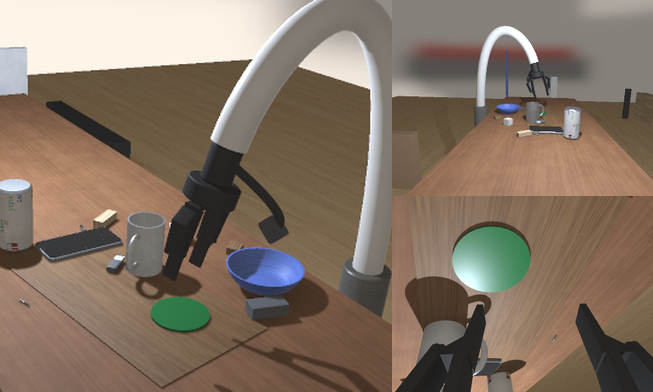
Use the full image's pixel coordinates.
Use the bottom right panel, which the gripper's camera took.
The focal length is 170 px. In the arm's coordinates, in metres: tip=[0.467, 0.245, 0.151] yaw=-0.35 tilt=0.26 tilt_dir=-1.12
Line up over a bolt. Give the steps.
Bolt: pixel (553, 338)
Going straight down, the gripper lands at: (513, 255)
Gap right in the picture: about 0.090 m
Gap up in the picture: about -0.234 m
Picture right, in the arm's axes = (cos(yaw), sin(yaw)) = (cos(-0.35), sin(-0.35)) = (0.939, -0.343)
Picture up, in the arm's axes = (-sin(yaw), cos(yaw)) = (0.343, 0.939)
Move = gap right * picture right + gap up * picture up = 0.090 * (0.939, -0.343) + (-0.234) * (0.343, 0.939) = (0.004, -0.251) m
Goal = tip + move = (0.467, 0.245) + (0.004, -0.251) = (0.471, -0.006) m
Distance to move = sqrt(0.004^2 + (-0.251)^2) = 0.251 m
Lined up before moving (within 0.02 m)? 0.251 >= 0.02, so no
